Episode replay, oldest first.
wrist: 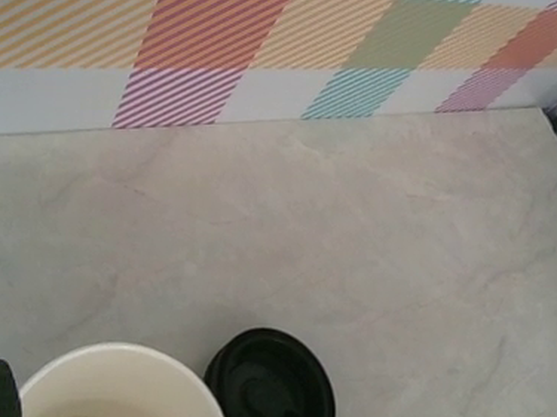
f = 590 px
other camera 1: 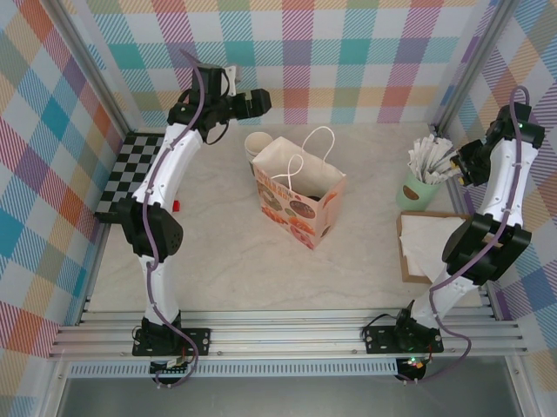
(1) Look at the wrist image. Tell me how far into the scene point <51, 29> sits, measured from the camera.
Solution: Approx. 13.2 inches
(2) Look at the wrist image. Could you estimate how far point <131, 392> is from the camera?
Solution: Approx. 10.7 inches
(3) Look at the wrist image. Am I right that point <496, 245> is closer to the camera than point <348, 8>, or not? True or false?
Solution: False
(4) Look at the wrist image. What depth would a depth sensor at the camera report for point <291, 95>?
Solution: Approx. 19.6 inches
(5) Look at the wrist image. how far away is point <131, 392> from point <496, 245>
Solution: Approx. 16.8 inches
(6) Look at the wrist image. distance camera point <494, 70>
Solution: Approx. 23.1 inches
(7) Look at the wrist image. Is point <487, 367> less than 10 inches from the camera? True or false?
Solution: False
